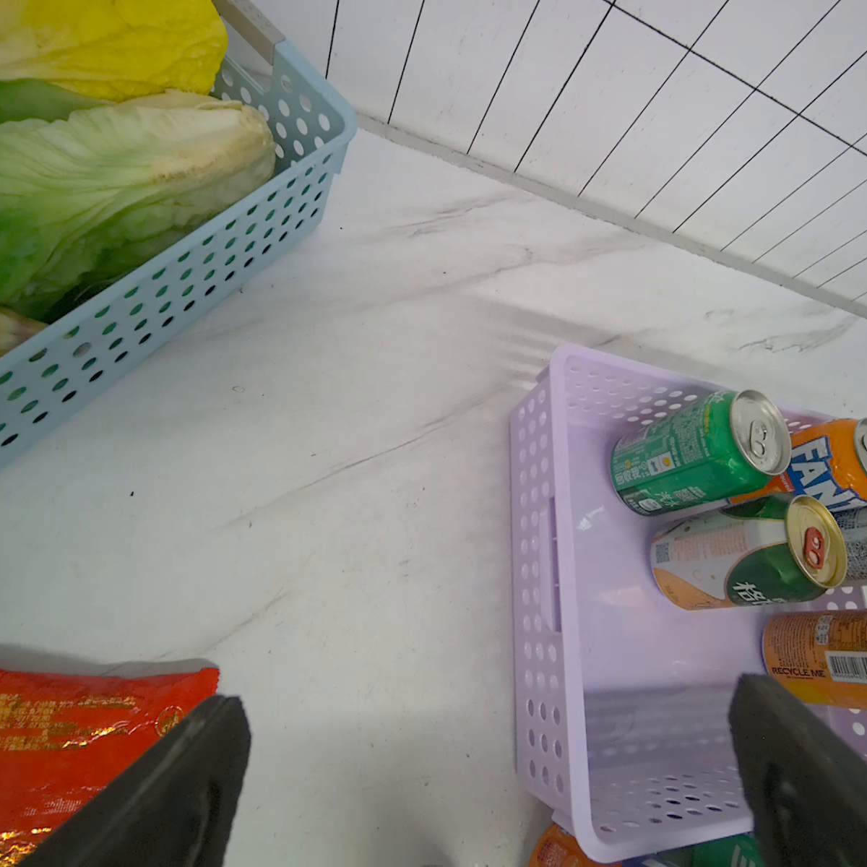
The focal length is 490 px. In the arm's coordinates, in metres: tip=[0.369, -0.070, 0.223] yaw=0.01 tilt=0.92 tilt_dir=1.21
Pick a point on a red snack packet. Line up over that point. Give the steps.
Red snack packet: pixel (35, 738)
Spot straight below the gripper: (301, 662)
Offset right in the image ≈ -0.108 m
Offset up in the image ≈ -0.024 m
Image right, in the arm's axes = (cos(yaw), sin(yaw)) = (cos(0.01), sin(0.01)) = (1.000, 0.010)
Image up, in the arm's axes = (-sin(yaw), cos(yaw)) = (-0.010, 1.000)
Move = offset right × image right + offset up × image up = -0.108 × (1.000, 0.010) + (-0.024) × (-0.010, 1.000) = (-0.108, -0.025) m
Goal = tip + move = (0.369, -0.070) + (-0.108, -0.025) = (0.261, -0.095) m
Distance to move = √((-0.108)² + (-0.025)²) = 0.111 m
Lined up before the move (within 0.02 m)? 0.111 ≥ 0.02, so no
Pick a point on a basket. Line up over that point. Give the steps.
Basket: pixel (627, 666)
Spot straight below the gripper: (301, 662)
Offset right in the image ≈ 0.227 m
Offset up in the image ≈ -0.007 m
Image right, in the arm's axes = (cos(yaw), sin(yaw)) = (cos(0.01), sin(0.01)) = (1.000, 0.010)
Image up, in the arm's axes = (-sin(yaw), cos(yaw)) = (-0.010, 1.000)
Move = offset right × image right + offset up × image up = 0.227 × (1.000, 0.010) + (-0.007) × (-0.010, 1.000) = (0.227, -0.005) m
Goal = tip + move = (0.369, -0.070) + (0.227, -0.005) = (0.596, -0.075) m
Distance to move = √(0.227² + (-0.005)²) = 0.227 m
Lined up before the move (within 0.02 m)? 0.227 ≥ 0.02, so no
